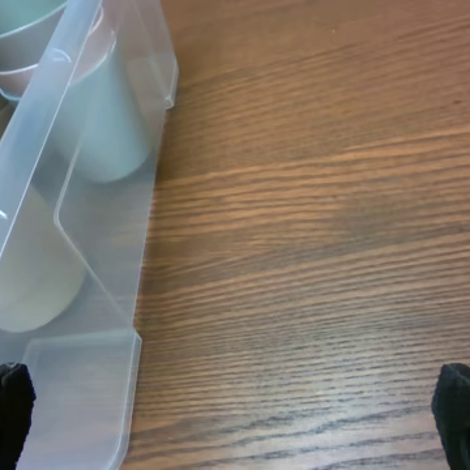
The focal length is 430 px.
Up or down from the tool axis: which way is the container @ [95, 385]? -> down
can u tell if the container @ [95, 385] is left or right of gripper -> left
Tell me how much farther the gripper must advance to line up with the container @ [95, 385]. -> 8.3 centimeters
